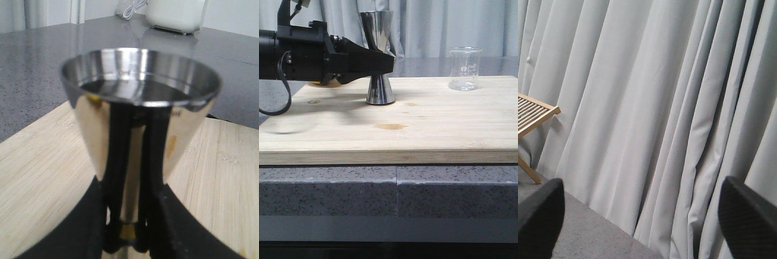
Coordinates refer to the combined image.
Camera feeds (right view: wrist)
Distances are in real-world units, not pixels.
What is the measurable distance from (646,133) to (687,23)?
0.326 m

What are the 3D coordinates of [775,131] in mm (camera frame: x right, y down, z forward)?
(266, 5, 555)

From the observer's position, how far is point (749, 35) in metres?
0.604

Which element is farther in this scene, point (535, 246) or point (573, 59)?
point (573, 59)

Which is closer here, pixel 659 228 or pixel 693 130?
pixel 693 130

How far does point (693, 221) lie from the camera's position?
0.621 meters

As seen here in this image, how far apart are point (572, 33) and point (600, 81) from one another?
0.286 meters

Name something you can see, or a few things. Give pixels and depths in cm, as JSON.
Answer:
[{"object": "curtain", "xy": [676, 97], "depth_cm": 68.3}]

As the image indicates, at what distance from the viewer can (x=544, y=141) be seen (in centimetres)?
102.9

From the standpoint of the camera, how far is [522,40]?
3.849ft

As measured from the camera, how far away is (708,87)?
64.1 cm

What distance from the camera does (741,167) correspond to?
0.598 m

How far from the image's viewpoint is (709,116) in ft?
2.113

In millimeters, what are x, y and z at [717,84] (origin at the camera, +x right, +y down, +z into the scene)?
(171, -108, 641)

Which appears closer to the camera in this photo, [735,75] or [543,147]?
[735,75]

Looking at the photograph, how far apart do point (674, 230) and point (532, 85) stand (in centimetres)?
79.9

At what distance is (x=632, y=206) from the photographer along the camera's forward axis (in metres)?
0.761

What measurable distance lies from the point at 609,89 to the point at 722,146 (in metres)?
0.417
